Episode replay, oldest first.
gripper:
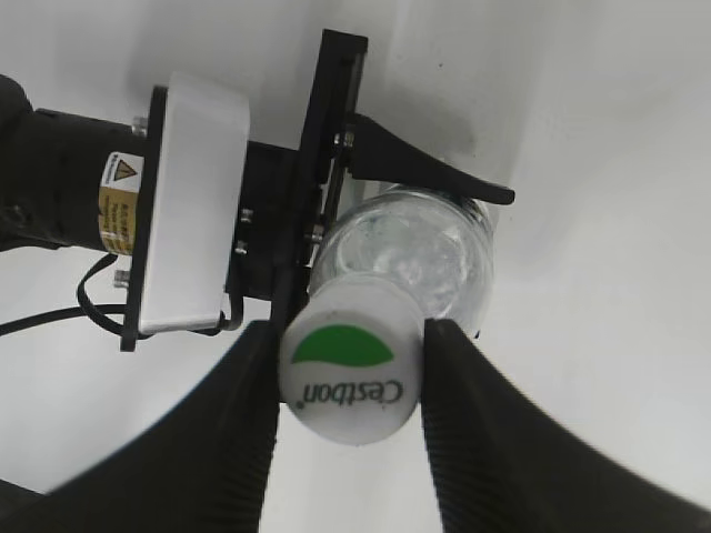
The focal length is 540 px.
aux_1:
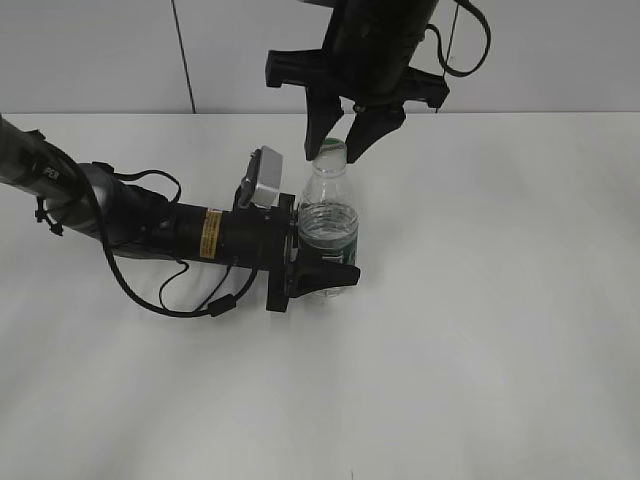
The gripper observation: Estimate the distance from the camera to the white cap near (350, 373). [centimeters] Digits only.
10.3

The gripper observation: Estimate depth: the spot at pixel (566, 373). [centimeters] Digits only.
27.5

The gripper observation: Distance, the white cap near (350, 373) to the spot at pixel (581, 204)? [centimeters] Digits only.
19.3

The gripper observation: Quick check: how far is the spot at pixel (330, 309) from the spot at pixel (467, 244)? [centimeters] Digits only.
7.9

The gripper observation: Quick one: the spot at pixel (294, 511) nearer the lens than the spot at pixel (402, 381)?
No

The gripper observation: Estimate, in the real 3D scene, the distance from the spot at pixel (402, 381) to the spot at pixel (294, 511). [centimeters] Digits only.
27.1

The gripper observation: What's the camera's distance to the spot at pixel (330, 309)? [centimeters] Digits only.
10.4

